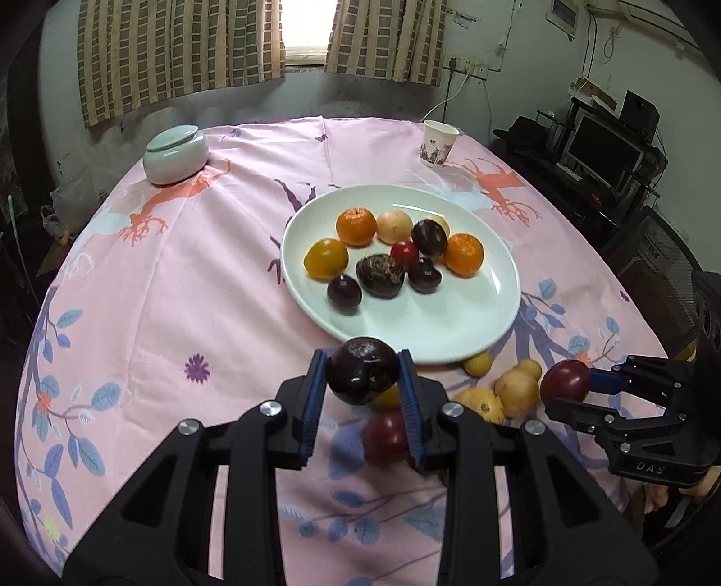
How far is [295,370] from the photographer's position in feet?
0.71

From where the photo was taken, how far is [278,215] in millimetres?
349

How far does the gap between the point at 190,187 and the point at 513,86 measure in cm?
151.3

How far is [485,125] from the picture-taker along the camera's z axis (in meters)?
1.16

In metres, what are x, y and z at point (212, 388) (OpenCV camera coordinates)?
(-0.123, 0.085, 0.195)

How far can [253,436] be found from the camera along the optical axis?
0.06 m

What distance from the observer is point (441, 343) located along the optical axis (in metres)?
0.24

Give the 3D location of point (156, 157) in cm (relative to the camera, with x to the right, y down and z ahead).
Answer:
(-36.3, -22.8, 35.4)

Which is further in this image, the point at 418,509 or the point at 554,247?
the point at 554,247

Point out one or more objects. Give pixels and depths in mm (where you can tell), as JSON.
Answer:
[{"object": "monitor", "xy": [604, 149]}, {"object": "pale green lidded bowl", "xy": [177, 154], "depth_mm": 370}, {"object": "paper cup", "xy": [438, 143], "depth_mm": 459}, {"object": "white plate", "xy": [451, 334], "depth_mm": 248}, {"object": "dark purple plum", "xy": [363, 372], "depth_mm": 112}]

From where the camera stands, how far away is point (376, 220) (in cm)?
31.3

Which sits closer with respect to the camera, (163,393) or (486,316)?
(163,393)

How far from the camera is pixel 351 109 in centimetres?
102.4

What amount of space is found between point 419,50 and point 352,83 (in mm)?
319

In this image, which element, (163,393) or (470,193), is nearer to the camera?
(163,393)

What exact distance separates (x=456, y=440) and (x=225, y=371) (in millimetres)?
203

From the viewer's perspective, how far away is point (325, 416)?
19.3 cm

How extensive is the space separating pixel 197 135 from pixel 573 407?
641 millimetres
